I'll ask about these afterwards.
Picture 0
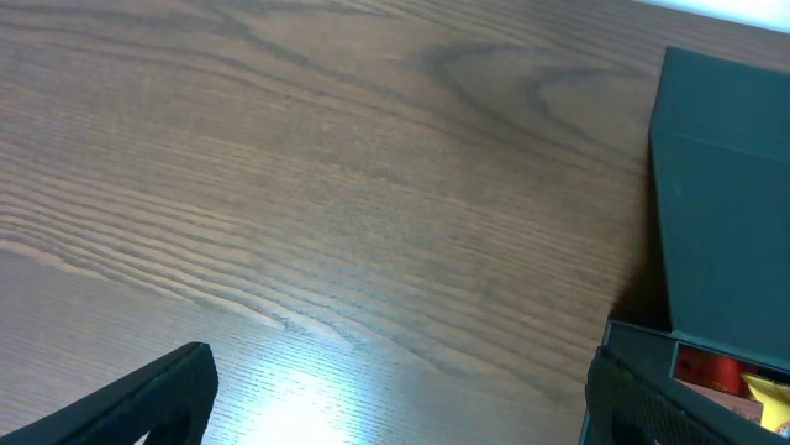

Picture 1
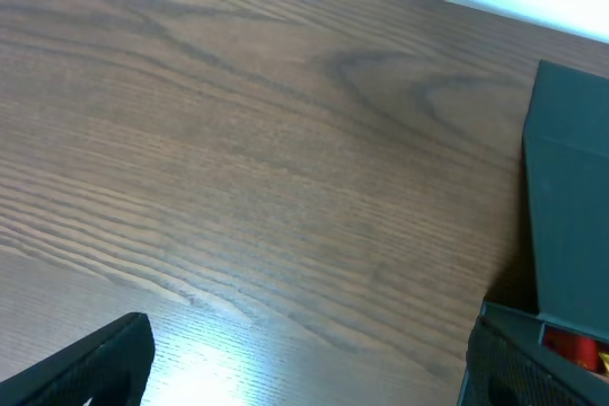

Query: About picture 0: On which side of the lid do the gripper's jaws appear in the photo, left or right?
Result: left
